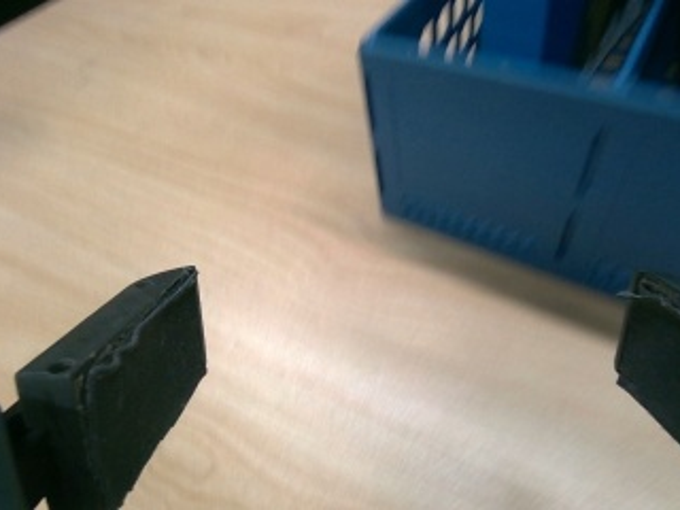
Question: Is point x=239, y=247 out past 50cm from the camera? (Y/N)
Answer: N

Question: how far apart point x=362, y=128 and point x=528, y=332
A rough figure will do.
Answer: My estimate is 16cm.

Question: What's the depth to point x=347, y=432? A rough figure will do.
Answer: Maybe 17cm.

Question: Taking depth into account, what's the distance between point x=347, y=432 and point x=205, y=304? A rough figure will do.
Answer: Best guess: 9cm.

